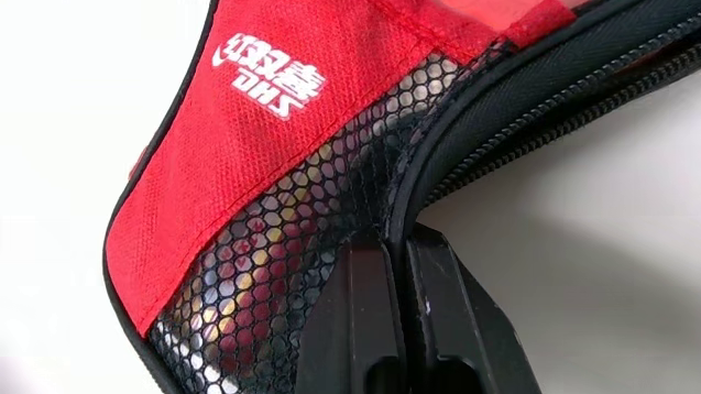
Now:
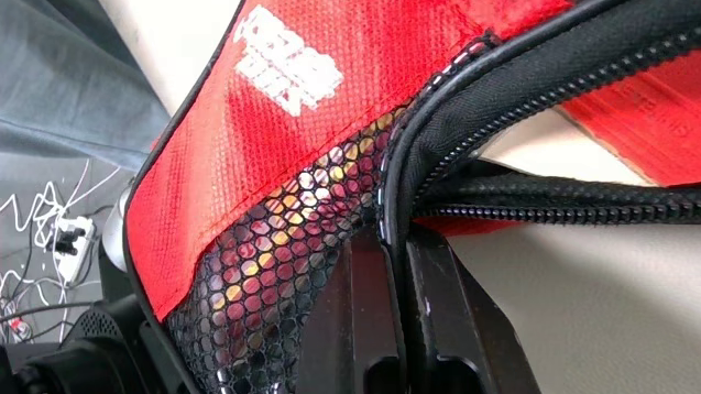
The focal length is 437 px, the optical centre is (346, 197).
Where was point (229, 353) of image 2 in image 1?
moved
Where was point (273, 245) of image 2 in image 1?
moved
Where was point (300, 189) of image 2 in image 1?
moved
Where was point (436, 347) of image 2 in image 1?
on the gripper
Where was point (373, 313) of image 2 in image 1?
on the gripper
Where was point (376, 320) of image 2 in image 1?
on the gripper
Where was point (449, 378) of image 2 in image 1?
on the gripper
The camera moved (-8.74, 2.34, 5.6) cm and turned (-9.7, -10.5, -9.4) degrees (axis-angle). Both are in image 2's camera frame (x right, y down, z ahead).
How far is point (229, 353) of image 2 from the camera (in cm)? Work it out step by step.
Same point in image 1: it moved, so can't triangulate
Estimated depth ~ 10.5 cm
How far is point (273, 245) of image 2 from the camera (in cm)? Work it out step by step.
Same point in image 1: it moved, so can't triangulate
Estimated depth ~ 10.2 cm
